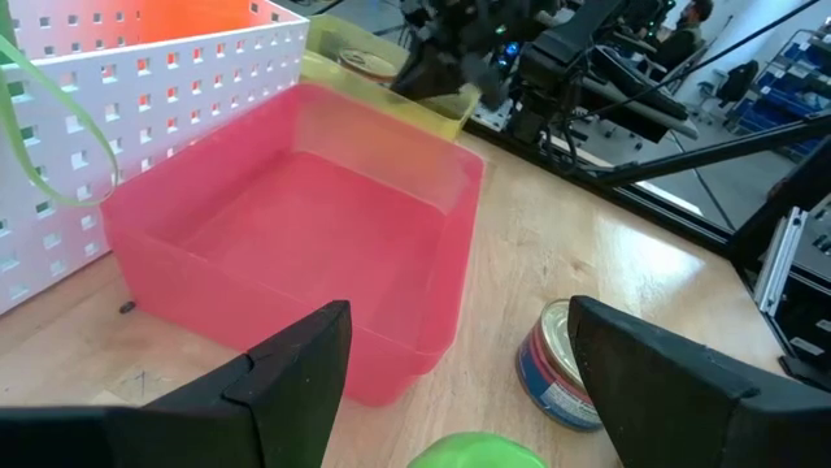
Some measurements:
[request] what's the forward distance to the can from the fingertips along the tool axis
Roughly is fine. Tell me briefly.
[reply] The can: 12 centimeters.
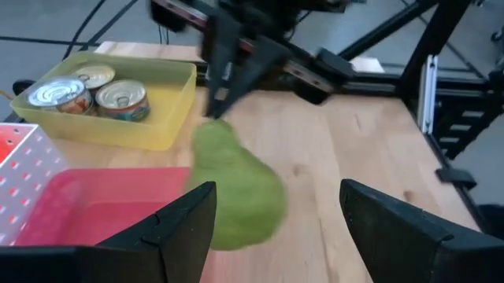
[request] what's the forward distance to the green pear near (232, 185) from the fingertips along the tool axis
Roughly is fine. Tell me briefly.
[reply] The green pear near (232, 185): 5 centimeters.
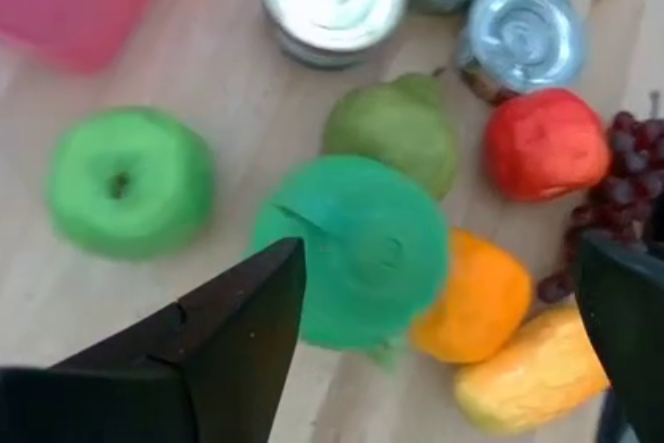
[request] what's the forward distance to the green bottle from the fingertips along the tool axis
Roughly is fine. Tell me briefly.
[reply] The green bottle: 5 centimeters.
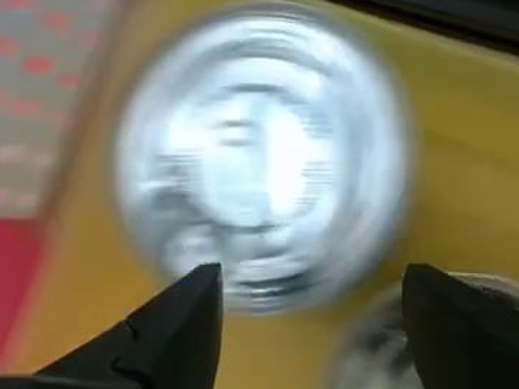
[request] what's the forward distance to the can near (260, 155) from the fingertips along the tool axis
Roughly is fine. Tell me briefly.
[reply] The can near (260, 155): 2 centimeters.
